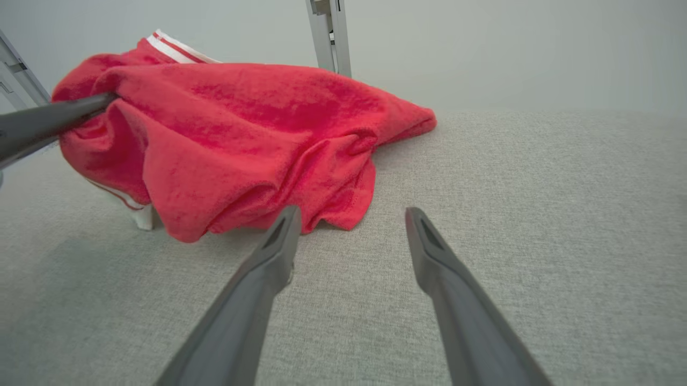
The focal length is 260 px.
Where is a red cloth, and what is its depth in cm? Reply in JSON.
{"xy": [227, 141], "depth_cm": 17.8}
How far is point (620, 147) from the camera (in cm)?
24.5
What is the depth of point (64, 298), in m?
0.19
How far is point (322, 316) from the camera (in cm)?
15.5
